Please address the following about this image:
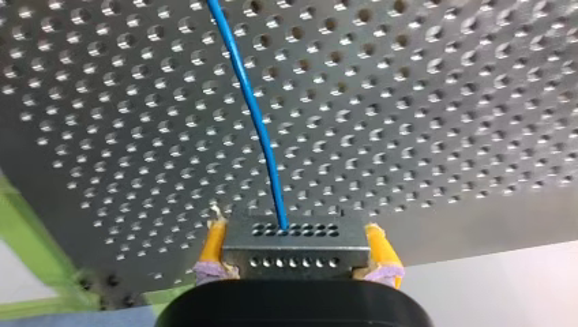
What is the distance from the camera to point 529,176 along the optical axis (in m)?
0.301

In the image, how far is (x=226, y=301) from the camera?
0.083 metres

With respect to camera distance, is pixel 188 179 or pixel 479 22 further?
pixel 188 179

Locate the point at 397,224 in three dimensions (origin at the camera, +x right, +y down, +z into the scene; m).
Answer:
(0.086, 0.040, 0.330)

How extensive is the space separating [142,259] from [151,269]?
1.3 centimetres

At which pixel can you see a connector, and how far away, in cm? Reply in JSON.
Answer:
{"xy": [293, 239], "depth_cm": 12.4}

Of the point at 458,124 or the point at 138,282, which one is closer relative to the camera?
the point at 458,124

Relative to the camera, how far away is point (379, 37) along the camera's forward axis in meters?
0.245

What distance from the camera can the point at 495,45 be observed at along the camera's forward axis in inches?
9.68

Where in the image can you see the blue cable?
(252, 115)

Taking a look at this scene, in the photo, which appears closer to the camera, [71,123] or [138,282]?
[71,123]

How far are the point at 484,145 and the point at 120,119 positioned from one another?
0.252 metres

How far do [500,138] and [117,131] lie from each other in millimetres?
265

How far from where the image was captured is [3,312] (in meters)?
0.425

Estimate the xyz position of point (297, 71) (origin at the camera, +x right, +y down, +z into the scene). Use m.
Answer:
(0.004, -0.065, 0.259)

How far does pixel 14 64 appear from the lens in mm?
260

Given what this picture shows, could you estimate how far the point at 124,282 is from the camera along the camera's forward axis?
14.93 inches

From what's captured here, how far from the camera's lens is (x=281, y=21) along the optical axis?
0.242m

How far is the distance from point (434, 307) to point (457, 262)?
64 mm

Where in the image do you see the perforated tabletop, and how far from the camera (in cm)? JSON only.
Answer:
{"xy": [443, 101], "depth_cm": 26.8}
